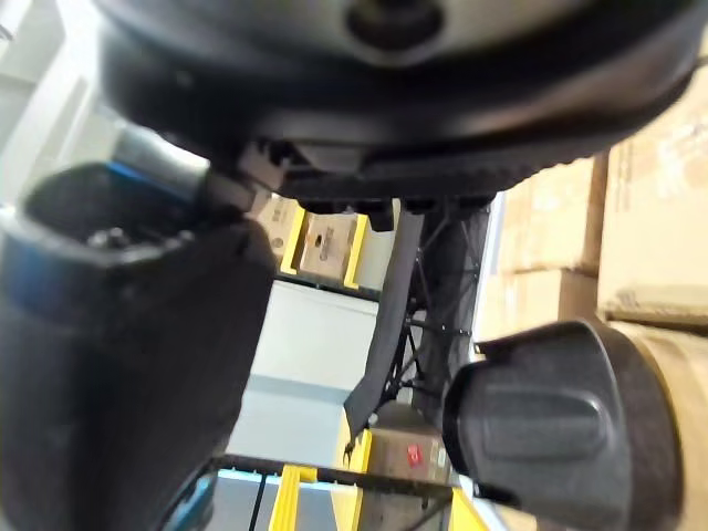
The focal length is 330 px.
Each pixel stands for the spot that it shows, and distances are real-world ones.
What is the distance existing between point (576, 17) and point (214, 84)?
4.8cm

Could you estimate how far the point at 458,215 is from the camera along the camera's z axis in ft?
0.316

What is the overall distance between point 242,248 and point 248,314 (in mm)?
14

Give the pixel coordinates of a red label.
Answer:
(415, 454)

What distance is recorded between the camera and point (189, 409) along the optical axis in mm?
62

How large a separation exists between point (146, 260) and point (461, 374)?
1.373 feet

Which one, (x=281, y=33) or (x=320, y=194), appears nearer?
(x=281, y=33)

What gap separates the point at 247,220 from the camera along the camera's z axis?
0.065m

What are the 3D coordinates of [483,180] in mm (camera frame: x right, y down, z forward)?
(24, -18, 65)

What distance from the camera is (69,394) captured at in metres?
0.045

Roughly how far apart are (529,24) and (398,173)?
0.028 m

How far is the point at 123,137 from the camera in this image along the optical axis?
0.174 feet

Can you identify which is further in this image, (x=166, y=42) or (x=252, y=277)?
(x=252, y=277)

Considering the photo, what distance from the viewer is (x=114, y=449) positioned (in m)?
0.053

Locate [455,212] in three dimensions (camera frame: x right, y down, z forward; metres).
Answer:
(0.027, -0.017, 0.095)

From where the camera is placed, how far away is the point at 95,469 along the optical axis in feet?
0.169

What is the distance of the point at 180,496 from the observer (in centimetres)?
6.6
